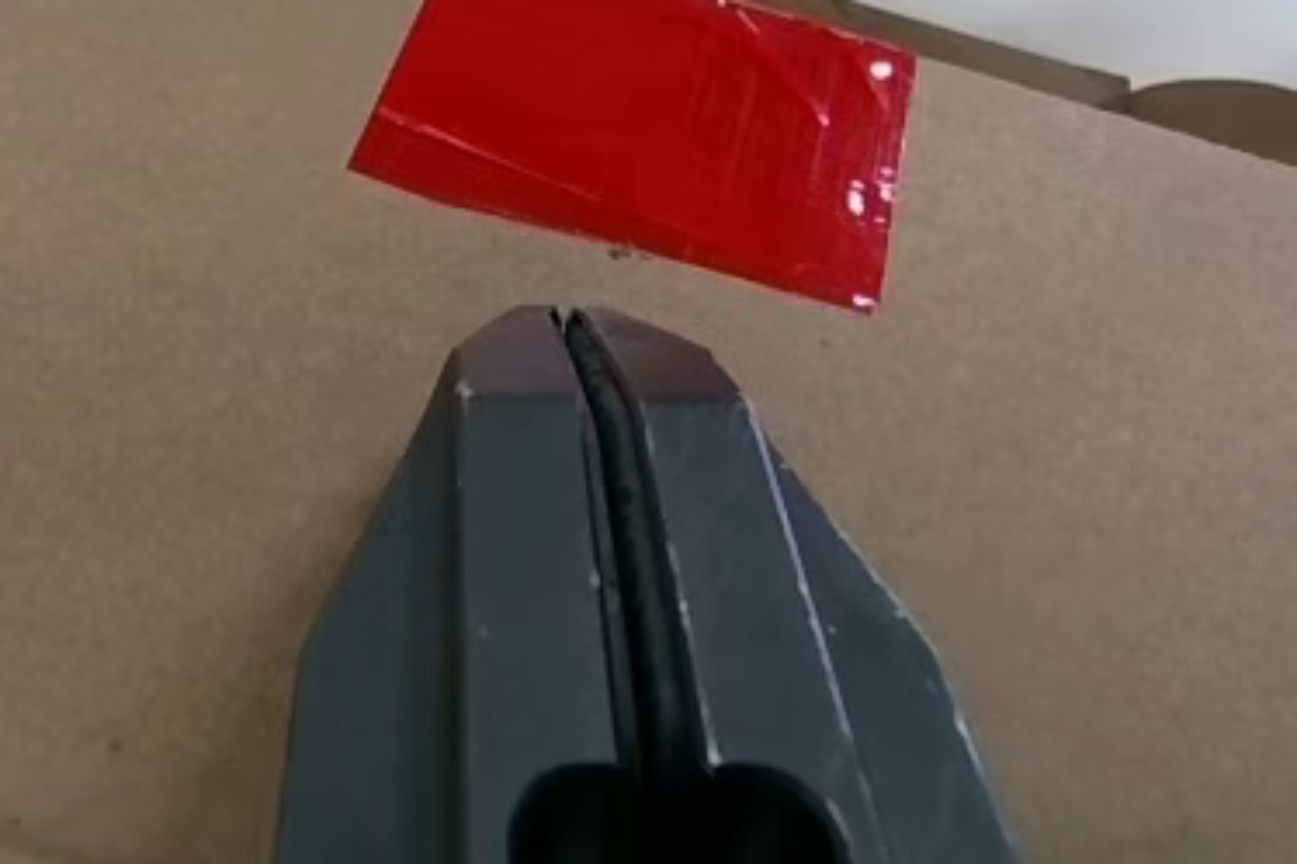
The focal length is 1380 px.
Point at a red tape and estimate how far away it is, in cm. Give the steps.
Location: (639, 109)
Edge pixels: (408, 42), (899, 169)
Size in pixels = √((899 − 408)² + (169 − 42)²) = 507 px
Actual size ≈ 4.4 cm
Depth = focal length × actual size / size in pixels = 1380 × 4.4 / 507 = 12.0 cm
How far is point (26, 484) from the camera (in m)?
0.09
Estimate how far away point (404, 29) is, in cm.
12.3
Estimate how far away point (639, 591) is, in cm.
6.4
